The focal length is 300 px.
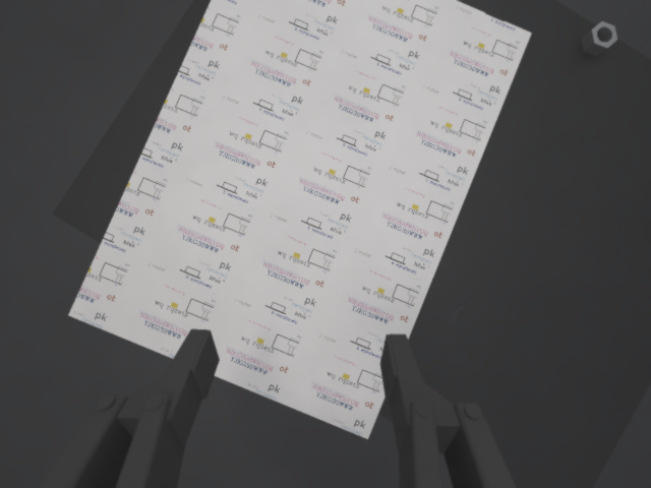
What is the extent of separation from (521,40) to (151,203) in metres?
0.275

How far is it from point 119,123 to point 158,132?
26 mm

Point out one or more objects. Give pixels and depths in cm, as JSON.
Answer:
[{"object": "nut", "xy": [599, 39], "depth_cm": 20.6}]

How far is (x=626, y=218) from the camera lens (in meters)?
0.203

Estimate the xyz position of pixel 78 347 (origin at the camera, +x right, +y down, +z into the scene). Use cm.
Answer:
(-15.9, 6.7, 19.1)

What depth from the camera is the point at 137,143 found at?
0.643 feet

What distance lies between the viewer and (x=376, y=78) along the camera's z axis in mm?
201

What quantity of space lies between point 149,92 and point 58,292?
14.4 cm

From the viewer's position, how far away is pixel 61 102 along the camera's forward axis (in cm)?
19.6

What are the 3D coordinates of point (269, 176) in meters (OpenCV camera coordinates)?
(-0.038, -0.045, 0.197)

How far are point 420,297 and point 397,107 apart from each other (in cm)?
12.9

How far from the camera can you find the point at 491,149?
0.662 feet

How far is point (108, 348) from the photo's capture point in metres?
0.191

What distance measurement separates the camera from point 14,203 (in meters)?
0.193

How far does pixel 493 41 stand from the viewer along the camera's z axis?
0.669 feet
